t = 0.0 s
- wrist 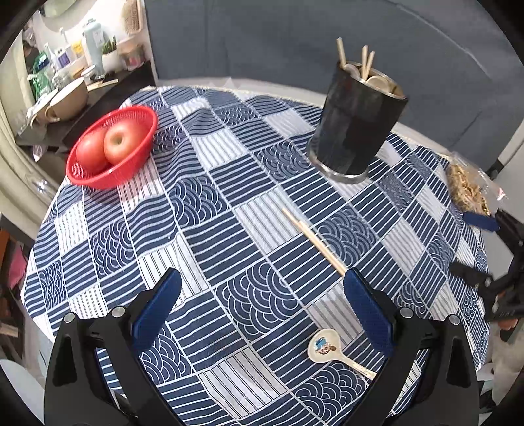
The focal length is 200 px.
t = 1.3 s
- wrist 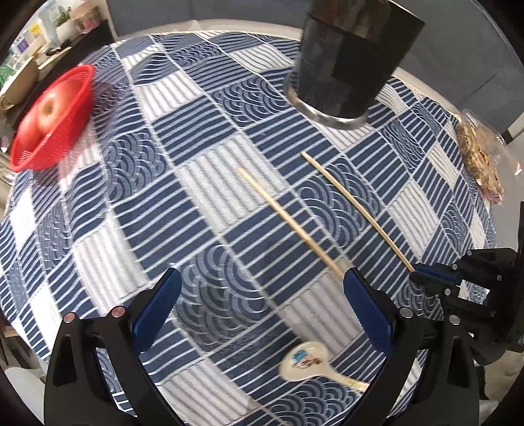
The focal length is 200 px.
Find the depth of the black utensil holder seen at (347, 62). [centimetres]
12.7 cm

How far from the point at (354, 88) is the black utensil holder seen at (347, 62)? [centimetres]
3.1 cm

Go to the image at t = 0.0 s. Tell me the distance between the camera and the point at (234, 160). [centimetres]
29.8 cm

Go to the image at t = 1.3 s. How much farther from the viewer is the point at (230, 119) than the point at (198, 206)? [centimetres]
2.8 cm

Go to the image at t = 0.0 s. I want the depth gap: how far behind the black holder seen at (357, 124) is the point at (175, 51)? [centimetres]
15.7 cm

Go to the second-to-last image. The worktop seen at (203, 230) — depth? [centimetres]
24.1 cm

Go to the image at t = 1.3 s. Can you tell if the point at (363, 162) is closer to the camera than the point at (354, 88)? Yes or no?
no

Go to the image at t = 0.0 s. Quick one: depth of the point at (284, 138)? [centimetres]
33.1 cm

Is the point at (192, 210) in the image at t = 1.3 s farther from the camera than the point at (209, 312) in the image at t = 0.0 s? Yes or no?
no

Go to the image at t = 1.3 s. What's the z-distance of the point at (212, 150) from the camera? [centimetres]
18.0 cm

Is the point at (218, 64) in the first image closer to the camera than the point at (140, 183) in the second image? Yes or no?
no

